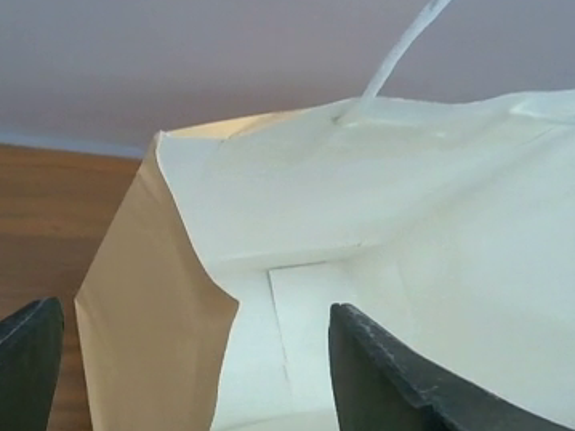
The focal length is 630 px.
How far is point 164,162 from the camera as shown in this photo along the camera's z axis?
0.19 m

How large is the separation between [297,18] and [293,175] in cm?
11.6

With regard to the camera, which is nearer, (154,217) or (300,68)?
(154,217)

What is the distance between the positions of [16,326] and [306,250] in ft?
1.03

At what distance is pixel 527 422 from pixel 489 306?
0.27 m

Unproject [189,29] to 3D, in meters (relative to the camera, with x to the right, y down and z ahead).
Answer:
(-0.053, -0.100, 0.332)

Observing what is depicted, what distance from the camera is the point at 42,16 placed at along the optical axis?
31.3 cm

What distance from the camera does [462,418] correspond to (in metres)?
0.08

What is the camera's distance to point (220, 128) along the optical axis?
18.8 cm

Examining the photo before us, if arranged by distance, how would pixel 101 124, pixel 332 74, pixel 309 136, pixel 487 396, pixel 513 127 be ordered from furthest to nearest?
1. pixel 101 124
2. pixel 332 74
3. pixel 513 127
4. pixel 309 136
5. pixel 487 396

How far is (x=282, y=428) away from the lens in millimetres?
407

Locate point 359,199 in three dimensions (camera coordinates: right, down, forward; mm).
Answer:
(35, -8, 318)

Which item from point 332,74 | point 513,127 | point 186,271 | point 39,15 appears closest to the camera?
point 186,271

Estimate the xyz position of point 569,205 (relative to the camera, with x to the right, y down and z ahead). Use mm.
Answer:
(122, -4, 284)

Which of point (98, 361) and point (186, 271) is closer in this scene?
point (186, 271)

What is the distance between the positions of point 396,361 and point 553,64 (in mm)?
332

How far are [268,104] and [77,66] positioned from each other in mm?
124

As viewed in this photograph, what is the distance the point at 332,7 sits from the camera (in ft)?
1.06

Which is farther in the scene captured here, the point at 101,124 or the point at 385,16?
the point at 101,124

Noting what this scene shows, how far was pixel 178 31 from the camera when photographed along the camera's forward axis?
1.093 ft

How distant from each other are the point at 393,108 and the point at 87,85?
236 mm

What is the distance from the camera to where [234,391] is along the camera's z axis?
422 millimetres

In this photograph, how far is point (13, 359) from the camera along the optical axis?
0.11 meters
